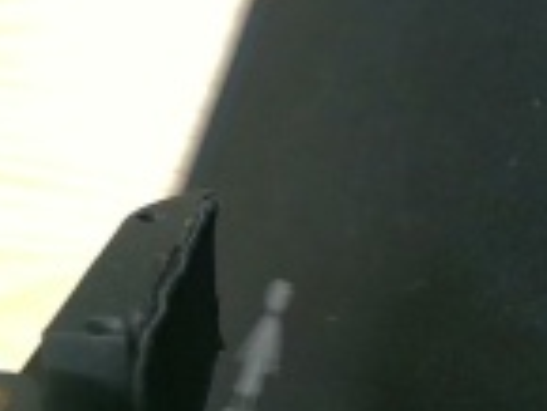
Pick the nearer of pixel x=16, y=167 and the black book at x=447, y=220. the black book at x=447, y=220
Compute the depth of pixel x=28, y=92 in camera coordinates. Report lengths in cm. 30.5 cm
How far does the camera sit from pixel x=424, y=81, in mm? 152 mm
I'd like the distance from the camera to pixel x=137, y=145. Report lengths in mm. 279 mm
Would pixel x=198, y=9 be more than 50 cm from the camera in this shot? nope
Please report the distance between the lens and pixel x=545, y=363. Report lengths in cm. 8.7 cm
